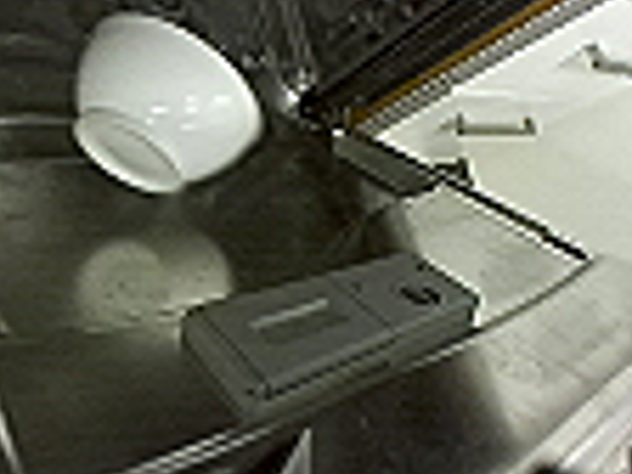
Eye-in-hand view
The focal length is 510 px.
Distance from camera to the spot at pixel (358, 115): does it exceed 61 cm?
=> yes
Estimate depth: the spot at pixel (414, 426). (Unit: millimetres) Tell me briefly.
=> The camera is separated from the spot at pixel (414, 426) by 247 mm.
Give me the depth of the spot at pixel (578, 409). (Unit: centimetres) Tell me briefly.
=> The spot at pixel (578, 409) has a depth from the camera of 27.7 cm.
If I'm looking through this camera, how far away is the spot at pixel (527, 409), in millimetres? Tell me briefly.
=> The spot at pixel (527, 409) sits 270 mm from the camera.
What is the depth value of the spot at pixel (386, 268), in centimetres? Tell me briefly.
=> From the lens, the spot at pixel (386, 268) is about 38.4 cm away.
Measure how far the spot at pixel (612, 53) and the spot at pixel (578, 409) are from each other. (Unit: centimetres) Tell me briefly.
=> Between the spot at pixel (612, 53) and the spot at pixel (578, 409), the distance is 62.8 cm.
